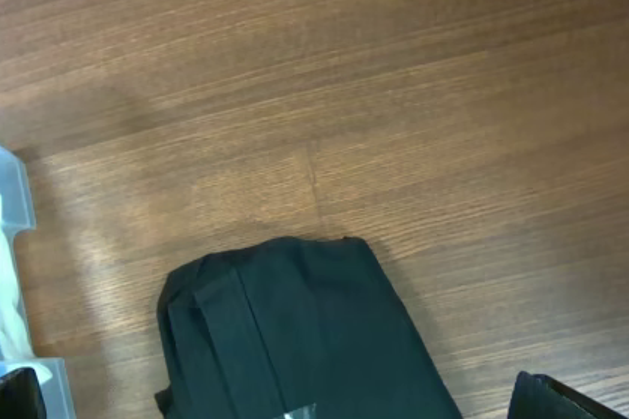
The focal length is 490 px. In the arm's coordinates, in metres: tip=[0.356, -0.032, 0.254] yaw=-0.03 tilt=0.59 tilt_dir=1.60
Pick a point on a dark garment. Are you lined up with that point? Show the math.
Dark garment: at (287, 329)
Spot straight below the gripper: (302, 325)
Error right in the image: about -0.010 m
Error up in the image: about -0.003 m
Image right, in the arm's axes = (cos(yaw), sin(yaw)) = (cos(-0.03), sin(-0.03)) = (1.000, -0.030)
Image up, in the arm's axes = (-sin(yaw), cos(yaw)) = (0.030, 1.000)
Move = error right * image right + error up * image up = -0.010 * (1.000, -0.030) + (-0.003) * (0.030, 1.000) = (-0.010, -0.003) m
Goal = tip + move = (0.356, -0.032) + (-0.010, -0.003) = (0.346, -0.035) m
Distance to move = sqrt((-0.010)^2 + (-0.003)^2) = 0.010 m
Lined up (within 0.02 m)? 0.010 < 0.02, so yes
